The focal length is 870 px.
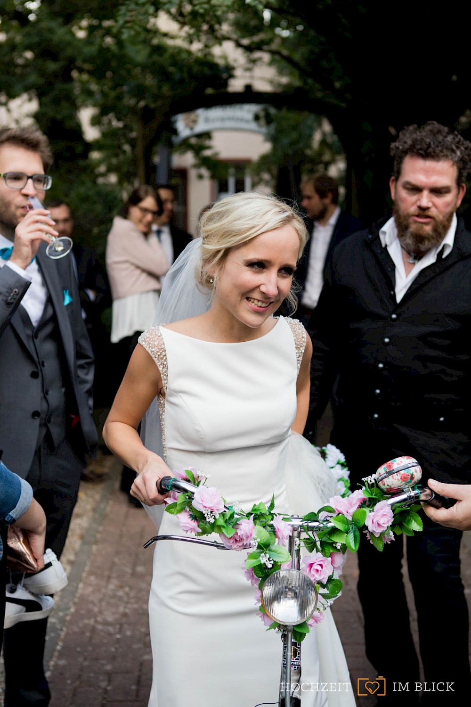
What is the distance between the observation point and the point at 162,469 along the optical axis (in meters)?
2.54

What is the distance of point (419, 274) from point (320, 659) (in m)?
1.61

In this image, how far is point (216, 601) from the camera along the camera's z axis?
285cm

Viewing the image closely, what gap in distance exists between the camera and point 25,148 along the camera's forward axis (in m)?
3.67

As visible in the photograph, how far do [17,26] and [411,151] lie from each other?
6.80 m

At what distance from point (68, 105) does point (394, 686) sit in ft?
27.4

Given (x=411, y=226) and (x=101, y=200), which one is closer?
(x=411, y=226)

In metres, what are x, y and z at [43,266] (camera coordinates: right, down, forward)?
(-0.82, -0.37, 3.69)

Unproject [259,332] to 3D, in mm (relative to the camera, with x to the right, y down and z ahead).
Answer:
(84, -75, 3047)

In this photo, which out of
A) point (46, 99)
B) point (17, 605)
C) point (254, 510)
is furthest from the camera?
point (46, 99)

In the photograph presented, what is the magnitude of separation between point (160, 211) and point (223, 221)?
15.9 ft

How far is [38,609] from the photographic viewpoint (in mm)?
3578

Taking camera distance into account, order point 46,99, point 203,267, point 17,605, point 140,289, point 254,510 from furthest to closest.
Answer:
point 46,99 → point 140,289 → point 17,605 → point 203,267 → point 254,510

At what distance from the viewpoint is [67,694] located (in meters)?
4.12

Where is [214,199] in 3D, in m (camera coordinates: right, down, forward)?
(-0.61, -4.49, 25.20)

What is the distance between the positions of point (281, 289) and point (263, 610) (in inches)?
40.1

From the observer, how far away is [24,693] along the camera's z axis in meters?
3.63

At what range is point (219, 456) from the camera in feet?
9.55

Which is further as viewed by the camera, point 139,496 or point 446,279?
point 446,279

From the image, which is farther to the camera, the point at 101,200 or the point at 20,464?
the point at 101,200

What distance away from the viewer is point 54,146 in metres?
10.7

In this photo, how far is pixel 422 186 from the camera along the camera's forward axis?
3633mm

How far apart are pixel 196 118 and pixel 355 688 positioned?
328 inches
